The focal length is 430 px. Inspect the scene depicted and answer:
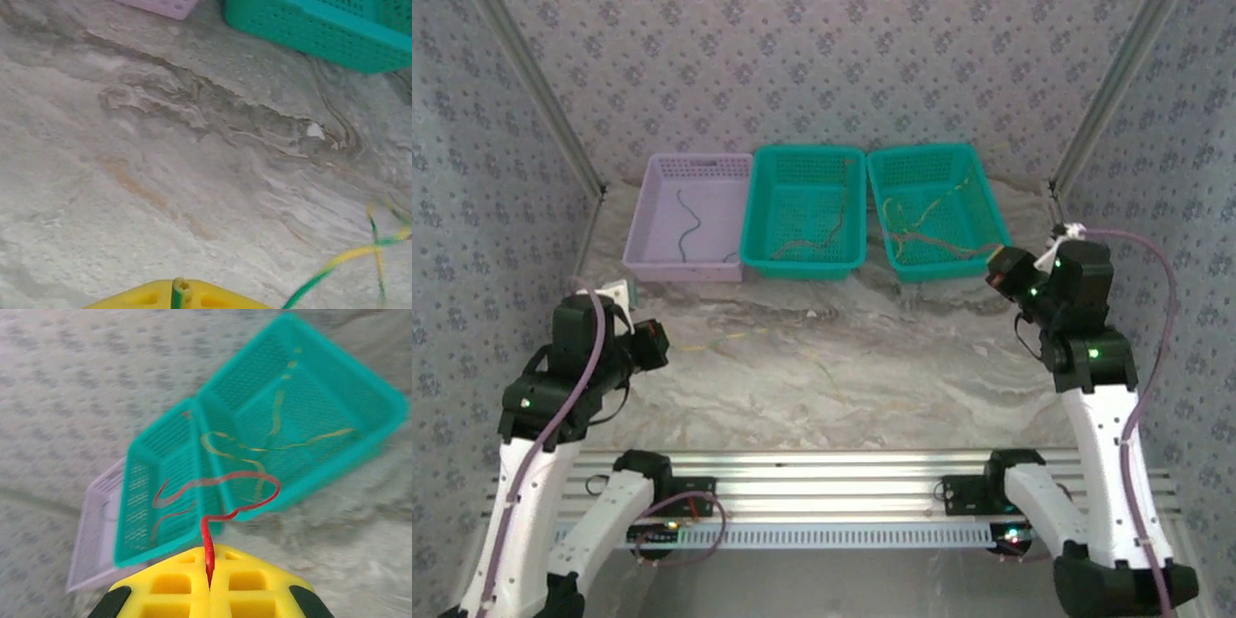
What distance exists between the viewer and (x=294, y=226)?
1.351 ft

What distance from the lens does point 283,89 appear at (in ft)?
1.478

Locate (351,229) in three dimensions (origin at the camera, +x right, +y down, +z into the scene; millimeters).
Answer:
(145, 75, 436)

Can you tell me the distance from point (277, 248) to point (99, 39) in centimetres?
25.3

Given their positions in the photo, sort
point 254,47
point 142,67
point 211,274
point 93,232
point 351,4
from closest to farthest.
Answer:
1. point 93,232
2. point 211,274
3. point 142,67
4. point 254,47
5. point 351,4

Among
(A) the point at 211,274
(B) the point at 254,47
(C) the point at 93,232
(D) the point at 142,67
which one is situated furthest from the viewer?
(B) the point at 254,47

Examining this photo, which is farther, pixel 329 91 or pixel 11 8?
pixel 329 91

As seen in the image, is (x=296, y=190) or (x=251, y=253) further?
(x=296, y=190)

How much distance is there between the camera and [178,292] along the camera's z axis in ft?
0.263

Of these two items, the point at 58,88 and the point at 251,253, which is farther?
the point at 251,253

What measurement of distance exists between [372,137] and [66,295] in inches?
13.99

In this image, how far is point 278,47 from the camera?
464 mm

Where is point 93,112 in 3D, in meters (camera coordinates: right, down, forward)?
(-0.098, -0.036, 0.362)

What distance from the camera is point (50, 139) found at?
34.2 centimetres

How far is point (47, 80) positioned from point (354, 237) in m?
0.328

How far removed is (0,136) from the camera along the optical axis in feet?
1.071

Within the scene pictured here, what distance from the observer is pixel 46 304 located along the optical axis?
30.9 cm

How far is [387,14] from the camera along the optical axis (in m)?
0.517

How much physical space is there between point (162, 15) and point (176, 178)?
0.542ft

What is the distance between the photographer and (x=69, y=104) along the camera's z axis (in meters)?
0.356

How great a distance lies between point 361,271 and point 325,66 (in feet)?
0.724

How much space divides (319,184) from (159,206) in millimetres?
170

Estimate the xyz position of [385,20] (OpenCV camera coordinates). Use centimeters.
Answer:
(21.3, -16.1, 51.7)
